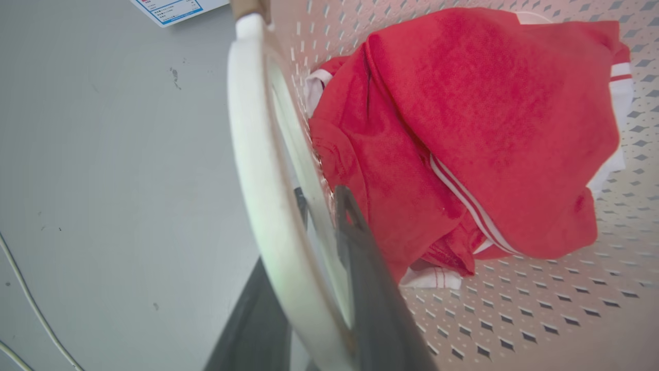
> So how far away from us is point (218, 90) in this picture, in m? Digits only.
0.485
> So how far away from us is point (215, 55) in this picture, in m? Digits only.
0.485
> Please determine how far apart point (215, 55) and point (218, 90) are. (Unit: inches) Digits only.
2.7
